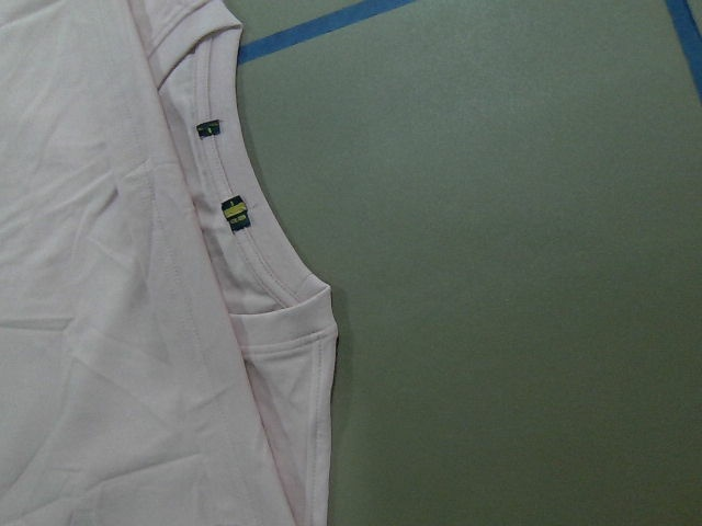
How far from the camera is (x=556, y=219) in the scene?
0.788ft

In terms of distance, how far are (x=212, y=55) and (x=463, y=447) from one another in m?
0.241

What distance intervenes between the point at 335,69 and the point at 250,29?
5.4 centimetres

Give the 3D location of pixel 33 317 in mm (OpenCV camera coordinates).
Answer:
(-179, 31, 285)

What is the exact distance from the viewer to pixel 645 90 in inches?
9.35

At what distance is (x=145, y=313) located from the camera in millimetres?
272

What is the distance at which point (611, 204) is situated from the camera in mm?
236

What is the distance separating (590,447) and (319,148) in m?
0.193

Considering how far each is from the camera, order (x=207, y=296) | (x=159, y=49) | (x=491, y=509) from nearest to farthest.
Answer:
(x=491, y=509), (x=207, y=296), (x=159, y=49)

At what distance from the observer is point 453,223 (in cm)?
24.9

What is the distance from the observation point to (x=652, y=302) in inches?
9.04

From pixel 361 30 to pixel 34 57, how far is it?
0.196 m

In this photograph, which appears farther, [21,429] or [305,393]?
[21,429]

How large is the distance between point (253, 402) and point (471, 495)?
0.371ft

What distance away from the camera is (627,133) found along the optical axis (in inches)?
9.35

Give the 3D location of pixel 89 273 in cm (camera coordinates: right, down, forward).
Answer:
(-14.5, 0.7, 28.0)

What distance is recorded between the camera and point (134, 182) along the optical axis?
0.276 meters

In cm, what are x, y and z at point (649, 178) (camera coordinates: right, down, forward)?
(13.8, -3.9, 23.4)

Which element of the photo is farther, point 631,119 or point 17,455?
point 17,455

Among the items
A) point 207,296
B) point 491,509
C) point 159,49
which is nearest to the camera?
point 491,509

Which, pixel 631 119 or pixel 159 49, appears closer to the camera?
pixel 631 119

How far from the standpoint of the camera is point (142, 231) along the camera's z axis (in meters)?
0.273

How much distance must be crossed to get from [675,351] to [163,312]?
0.810 feet
